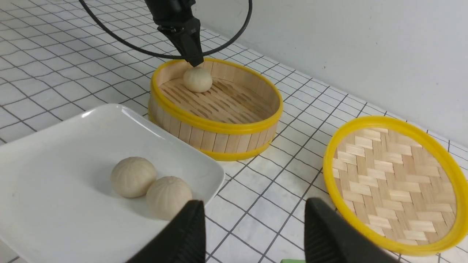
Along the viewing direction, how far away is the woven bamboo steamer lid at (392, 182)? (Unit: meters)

0.500 m

